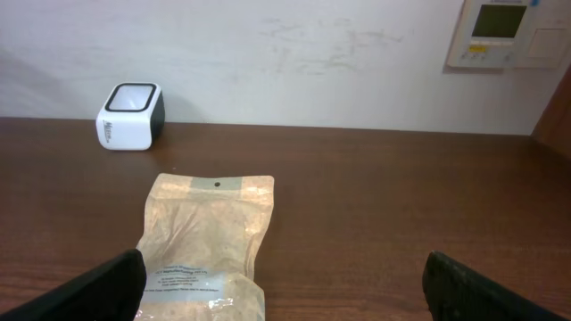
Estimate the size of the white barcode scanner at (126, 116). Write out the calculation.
Real span ≈ 11.7 cm
Edge pixels: (97, 116), (164, 116)
Span in pixels = 164 - 97 = 67 px
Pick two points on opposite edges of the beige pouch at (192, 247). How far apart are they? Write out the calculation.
Real span ≈ 12.7 cm
Edge pixels: (137, 246), (257, 249)
Span in pixels = sqrt((257 - 137)^2 + (249 - 246)^2) = 120 px
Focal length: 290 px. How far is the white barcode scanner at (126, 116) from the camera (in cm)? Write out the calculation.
Distance from the camera = focal length * real span / span in pixels = 290 * 11.7 / 67 = 50.6 cm
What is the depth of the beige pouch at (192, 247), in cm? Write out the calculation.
Distance from the camera = focal length * real span / span in pixels = 290 * 12.7 / 120 = 30.7 cm
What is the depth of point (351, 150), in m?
0.541
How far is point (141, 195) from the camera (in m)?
0.399
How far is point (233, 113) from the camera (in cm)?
62.8
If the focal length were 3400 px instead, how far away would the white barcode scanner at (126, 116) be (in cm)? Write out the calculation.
Distance from the camera = focal length * real span / span in pixels = 3400 * 11.7 / 67 = 593.7 cm
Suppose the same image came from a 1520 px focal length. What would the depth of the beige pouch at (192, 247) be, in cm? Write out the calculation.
Distance from the camera = focal length * real span / span in pixels = 1520 * 12.7 / 120 = 160.9 cm
